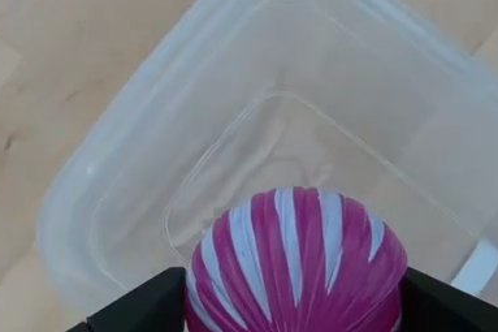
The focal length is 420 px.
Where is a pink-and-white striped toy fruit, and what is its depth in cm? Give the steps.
Location: (297, 270)
Edges: (186, 298), (399, 308)
Span in the image = sqrt((399 - 186)**2 + (308 - 298)**2) = 213 px
Physical span ~ 4.8 cm
Depth = focal length * physical span / span in the image = 420 * 4.8 / 213 = 9.5 cm
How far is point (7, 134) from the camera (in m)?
0.163
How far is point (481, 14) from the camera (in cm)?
17.6
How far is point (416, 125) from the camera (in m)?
0.173
